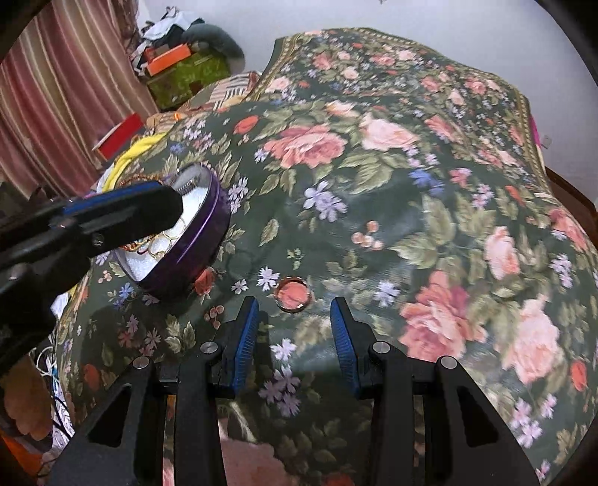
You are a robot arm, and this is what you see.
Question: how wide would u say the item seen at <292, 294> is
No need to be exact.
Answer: 2 cm

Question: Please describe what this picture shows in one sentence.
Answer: A black gripper with blue-lined fingertips is positioned over a dark green floral surface, near a small ring-shaped item and a round purple container, with a striped curtain and a pile of items in the background.

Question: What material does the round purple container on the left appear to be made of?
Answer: The container appears to be made of shiny metal or plastic.

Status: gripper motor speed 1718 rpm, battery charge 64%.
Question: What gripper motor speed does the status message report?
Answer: 1718 rpm

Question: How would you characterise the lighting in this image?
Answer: Rather dim indoor lighting

